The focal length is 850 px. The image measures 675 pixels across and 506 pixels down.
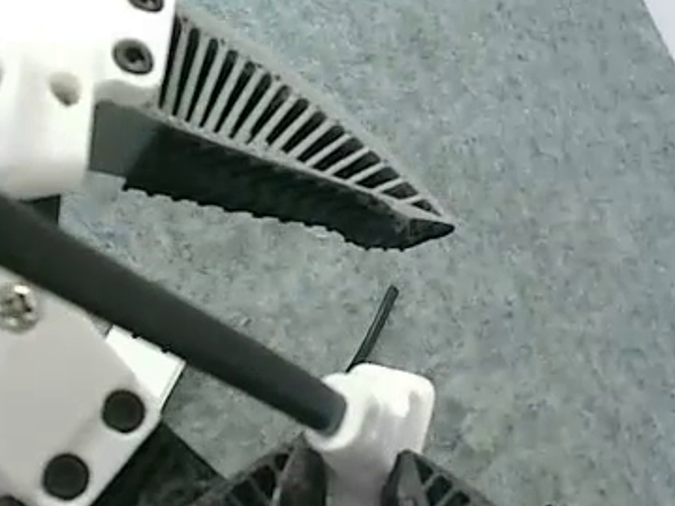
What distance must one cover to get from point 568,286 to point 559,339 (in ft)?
0.11

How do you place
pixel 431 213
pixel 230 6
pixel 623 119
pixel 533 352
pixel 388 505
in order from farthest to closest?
pixel 623 119
pixel 230 6
pixel 533 352
pixel 431 213
pixel 388 505

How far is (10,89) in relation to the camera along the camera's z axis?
0.348 ft

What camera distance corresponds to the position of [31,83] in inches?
4.26

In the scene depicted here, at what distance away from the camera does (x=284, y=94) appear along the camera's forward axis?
0.14 m

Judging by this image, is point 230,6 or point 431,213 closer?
point 431,213

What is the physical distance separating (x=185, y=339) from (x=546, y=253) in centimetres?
36.0

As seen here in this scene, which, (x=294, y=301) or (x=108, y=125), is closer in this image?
(x=108, y=125)

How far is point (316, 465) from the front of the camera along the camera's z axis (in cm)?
12.1

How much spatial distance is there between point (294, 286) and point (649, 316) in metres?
0.20

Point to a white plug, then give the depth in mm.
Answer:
(376, 407), 124 mm

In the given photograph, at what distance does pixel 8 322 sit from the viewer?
0.10 meters

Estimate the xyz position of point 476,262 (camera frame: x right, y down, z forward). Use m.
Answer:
(0.069, 0.004, 0.416)

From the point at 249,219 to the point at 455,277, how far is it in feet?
0.34

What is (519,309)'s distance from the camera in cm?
41.1

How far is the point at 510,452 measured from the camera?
0.37 m

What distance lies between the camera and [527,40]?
503 millimetres

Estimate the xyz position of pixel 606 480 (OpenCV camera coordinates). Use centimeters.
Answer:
(12.6, 10.7, 38.3)
